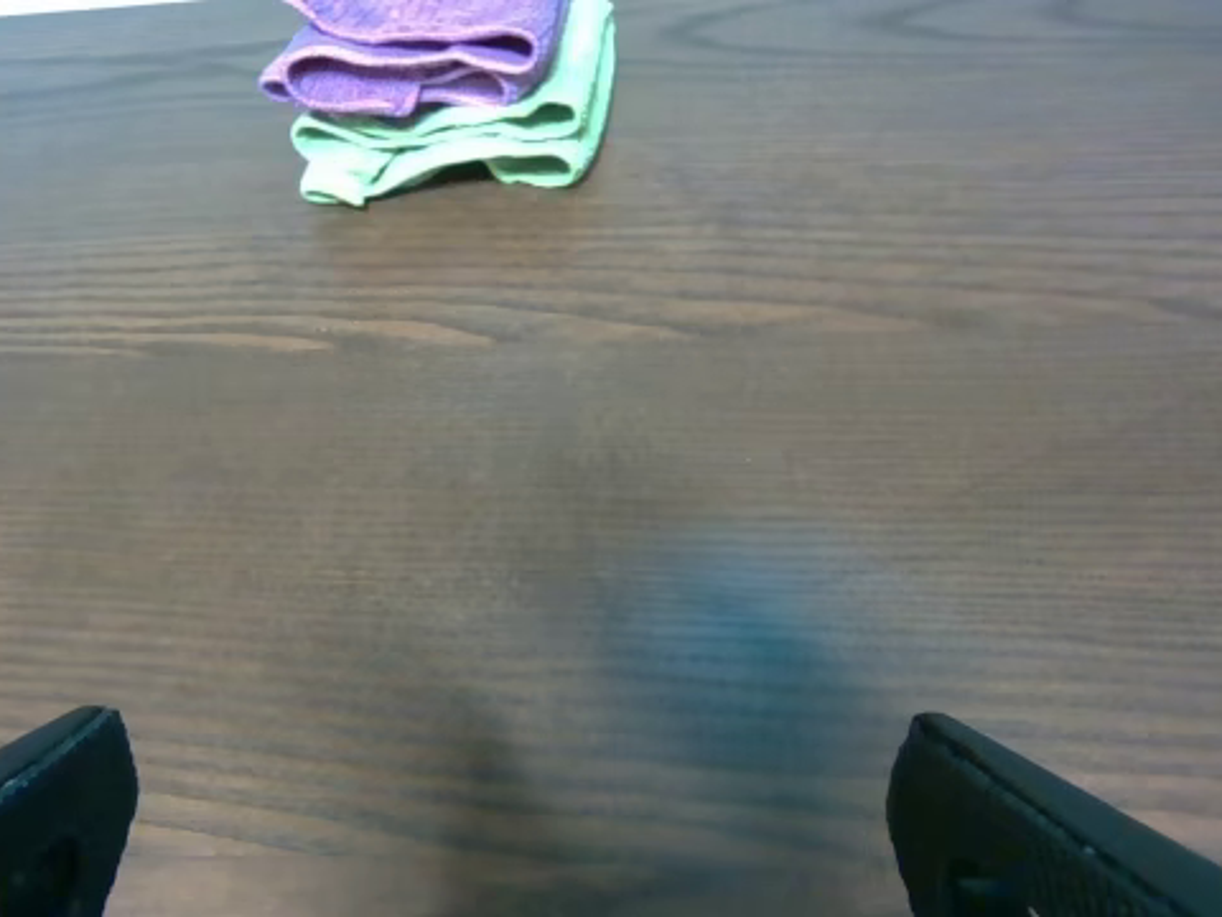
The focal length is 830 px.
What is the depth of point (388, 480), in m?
0.275
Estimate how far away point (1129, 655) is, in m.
0.215
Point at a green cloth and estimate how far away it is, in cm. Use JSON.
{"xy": [533, 138], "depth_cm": 36.1}
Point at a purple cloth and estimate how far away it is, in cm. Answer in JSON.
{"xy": [385, 54], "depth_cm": 34.6}
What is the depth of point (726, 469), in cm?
26.4
